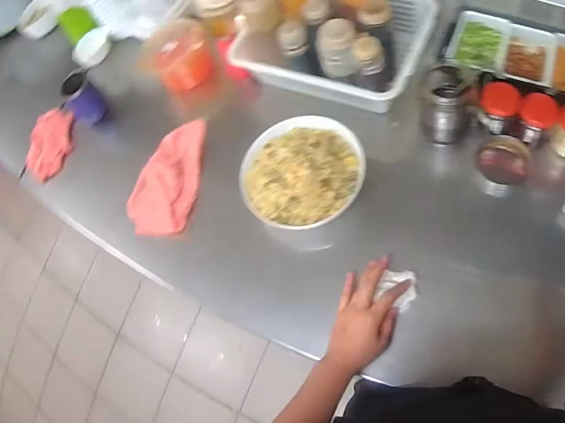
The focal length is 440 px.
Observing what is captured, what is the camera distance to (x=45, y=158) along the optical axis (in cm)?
93.1

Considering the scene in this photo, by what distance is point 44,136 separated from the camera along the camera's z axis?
37.77 inches

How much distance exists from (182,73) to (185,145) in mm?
193

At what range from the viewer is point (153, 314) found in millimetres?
1785

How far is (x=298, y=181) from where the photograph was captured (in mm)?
678

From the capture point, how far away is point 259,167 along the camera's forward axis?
714 mm

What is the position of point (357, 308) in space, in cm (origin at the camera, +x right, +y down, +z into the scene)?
(9.8, 13.6, 59.0)

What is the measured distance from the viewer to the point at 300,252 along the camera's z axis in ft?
2.565

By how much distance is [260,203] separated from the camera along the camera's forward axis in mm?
700

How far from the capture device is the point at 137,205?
0.816 m

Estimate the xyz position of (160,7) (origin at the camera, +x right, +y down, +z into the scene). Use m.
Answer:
(-0.328, -0.467, 0.955)

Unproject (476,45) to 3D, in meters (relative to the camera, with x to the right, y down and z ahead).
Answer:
(0.336, -0.295, 0.674)

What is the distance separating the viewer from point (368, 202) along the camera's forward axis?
81.6cm
